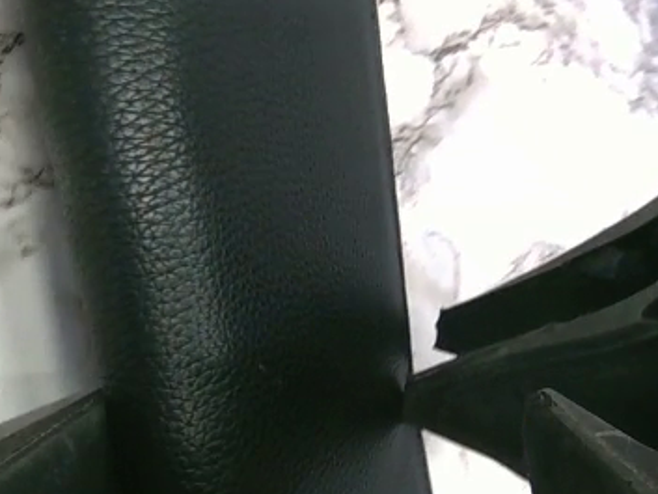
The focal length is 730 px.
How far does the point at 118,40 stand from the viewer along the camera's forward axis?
0.441 feet

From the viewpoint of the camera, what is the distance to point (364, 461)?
0.585ft

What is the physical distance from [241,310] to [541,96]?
0.273 meters

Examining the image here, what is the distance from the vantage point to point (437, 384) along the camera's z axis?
0.629 feet

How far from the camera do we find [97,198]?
5.25 inches

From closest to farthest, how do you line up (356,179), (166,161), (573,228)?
1. (166,161)
2. (356,179)
3. (573,228)

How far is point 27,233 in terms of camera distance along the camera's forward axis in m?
0.143

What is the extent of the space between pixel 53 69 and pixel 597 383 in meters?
0.133

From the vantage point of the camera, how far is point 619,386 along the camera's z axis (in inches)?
6.52

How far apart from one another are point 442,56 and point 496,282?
0.094m

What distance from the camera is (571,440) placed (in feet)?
0.379

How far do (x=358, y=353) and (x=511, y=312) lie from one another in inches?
2.40

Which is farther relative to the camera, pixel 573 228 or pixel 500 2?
pixel 573 228

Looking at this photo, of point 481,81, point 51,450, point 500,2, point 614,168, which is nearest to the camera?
point 51,450

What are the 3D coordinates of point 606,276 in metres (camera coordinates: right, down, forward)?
(0.078, 0.008, 0.202)

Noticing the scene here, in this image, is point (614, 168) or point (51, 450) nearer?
point (51, 450)

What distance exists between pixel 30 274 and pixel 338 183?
0.073m

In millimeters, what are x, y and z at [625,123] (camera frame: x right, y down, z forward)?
(200, -83, 496)

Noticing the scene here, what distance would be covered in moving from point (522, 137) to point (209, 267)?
241mm

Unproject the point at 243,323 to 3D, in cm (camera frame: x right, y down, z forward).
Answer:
(-1.7, 1.6, 14.7)

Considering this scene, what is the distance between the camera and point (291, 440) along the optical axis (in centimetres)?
15.6

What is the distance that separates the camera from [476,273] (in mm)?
293

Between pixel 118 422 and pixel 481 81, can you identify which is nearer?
pixel 118 422
